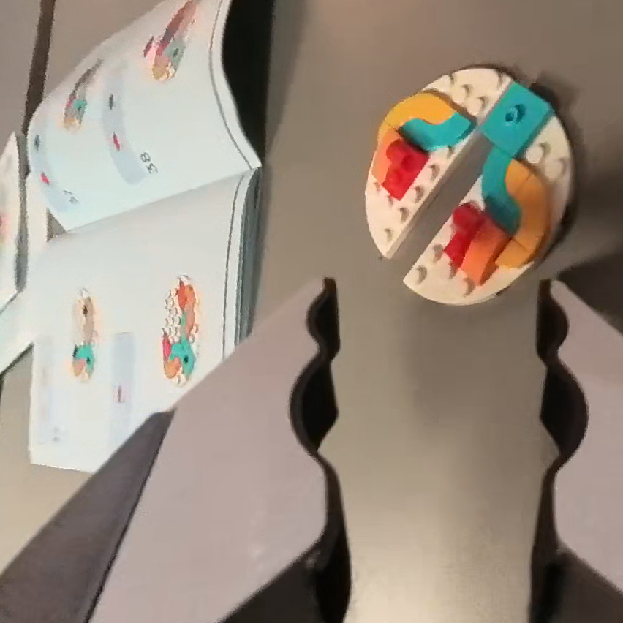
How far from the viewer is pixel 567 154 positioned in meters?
0.146

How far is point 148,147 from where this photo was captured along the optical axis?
0.942 ft

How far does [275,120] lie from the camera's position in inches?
9.90

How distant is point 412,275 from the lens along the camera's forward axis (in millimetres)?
177

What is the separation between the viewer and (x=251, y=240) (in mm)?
244

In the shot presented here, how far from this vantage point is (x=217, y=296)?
0.808ft

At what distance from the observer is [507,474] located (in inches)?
5.67

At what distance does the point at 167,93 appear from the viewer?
10.58 inches
